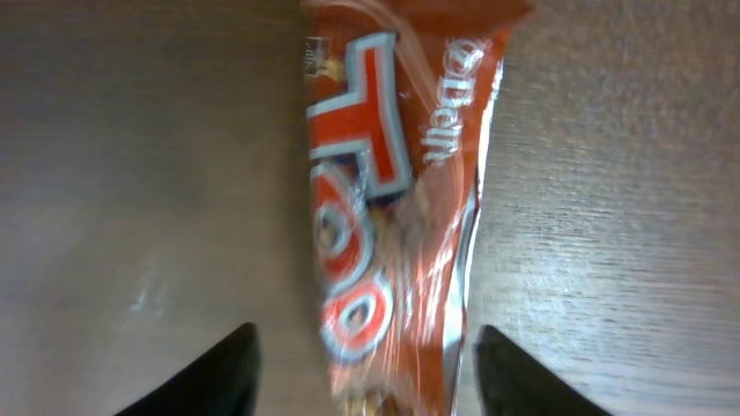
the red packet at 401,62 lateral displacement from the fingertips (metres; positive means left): -0.008
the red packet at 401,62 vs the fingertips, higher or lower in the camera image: higher
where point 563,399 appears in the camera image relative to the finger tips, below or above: below
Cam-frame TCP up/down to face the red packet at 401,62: up
